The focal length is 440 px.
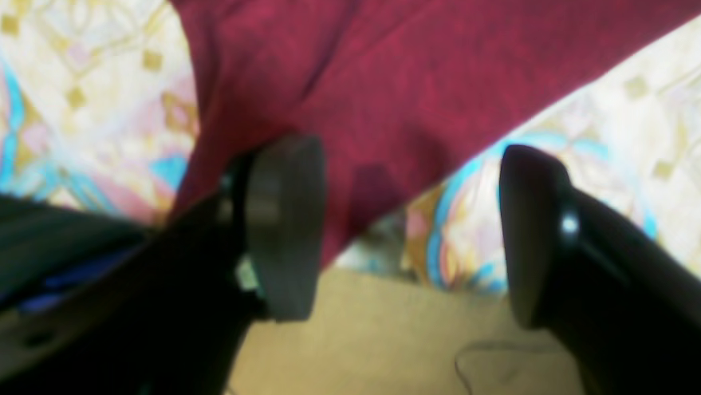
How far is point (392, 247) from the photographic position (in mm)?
172

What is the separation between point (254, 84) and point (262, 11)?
0.083 feet

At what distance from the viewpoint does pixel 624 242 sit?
68 mm

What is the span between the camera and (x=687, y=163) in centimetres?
14.5

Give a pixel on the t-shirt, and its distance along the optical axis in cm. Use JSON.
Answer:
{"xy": [412, 21], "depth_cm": 15.3}

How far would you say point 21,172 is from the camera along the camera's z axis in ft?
0.616

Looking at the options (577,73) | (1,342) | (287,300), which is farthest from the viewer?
(577,73)

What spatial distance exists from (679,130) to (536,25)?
0.064 metres

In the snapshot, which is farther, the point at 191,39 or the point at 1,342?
the point at 191,39

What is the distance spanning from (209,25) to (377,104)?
6.5cm

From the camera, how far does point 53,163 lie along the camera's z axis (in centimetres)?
18.5

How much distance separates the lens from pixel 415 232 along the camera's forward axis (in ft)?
0.553

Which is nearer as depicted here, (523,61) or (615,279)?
(615,279)

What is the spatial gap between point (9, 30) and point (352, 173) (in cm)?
13.8

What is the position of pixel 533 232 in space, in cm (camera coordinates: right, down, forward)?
(3.6, 0.7, 8.3)

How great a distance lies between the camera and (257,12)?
15.7 cm

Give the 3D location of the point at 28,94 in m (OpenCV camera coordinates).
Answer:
(-0.121, -0.039, 0.180)

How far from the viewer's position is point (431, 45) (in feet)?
0.502
